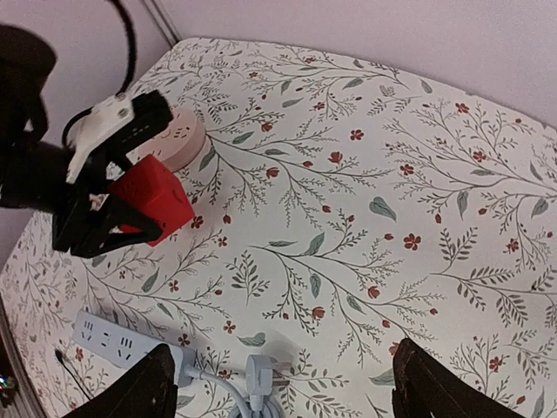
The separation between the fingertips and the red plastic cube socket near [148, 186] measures 0.21 metres.
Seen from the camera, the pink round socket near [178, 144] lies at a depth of 0.37 metres.
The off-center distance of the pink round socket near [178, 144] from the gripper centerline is 0.13 metres left.
